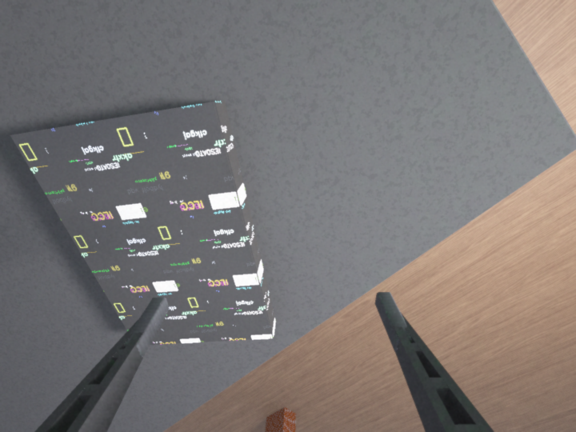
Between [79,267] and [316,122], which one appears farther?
[79,267]

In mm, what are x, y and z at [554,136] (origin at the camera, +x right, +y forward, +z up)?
(188, 178, 56)

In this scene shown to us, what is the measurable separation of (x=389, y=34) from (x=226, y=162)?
132 mm

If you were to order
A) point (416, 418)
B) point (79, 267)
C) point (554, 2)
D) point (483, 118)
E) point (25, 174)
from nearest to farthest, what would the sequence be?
point (483, 118) < point (25, 174) < point (79, 267) < point (554, 2) < point (416, 418)

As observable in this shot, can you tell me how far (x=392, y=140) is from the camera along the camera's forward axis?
185mm

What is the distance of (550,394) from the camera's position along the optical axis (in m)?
1.475

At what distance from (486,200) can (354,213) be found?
0.338 feet

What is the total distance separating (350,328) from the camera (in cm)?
132.9

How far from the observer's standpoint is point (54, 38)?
0.168 metres

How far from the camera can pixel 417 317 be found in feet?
4.160

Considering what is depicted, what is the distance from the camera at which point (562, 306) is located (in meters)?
1.187

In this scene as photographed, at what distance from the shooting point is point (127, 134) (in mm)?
171

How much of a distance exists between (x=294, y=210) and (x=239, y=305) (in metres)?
0.104

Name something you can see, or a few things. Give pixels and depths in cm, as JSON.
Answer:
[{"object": "book", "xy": [160, 218], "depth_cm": 19.9}]

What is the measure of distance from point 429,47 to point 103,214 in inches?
10.31

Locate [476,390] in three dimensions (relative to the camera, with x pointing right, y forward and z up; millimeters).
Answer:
(1123, 1499, -1042)

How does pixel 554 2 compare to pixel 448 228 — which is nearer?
pixel 448 228

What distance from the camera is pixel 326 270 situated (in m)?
0.240
